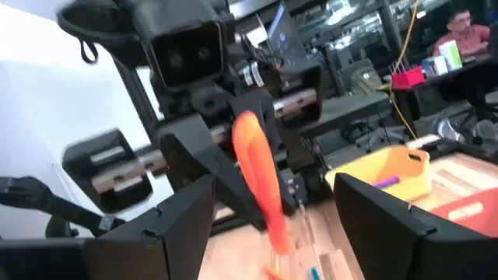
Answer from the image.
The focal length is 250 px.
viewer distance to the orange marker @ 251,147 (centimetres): 12
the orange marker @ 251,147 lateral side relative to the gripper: left
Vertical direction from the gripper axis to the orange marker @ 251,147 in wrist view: up
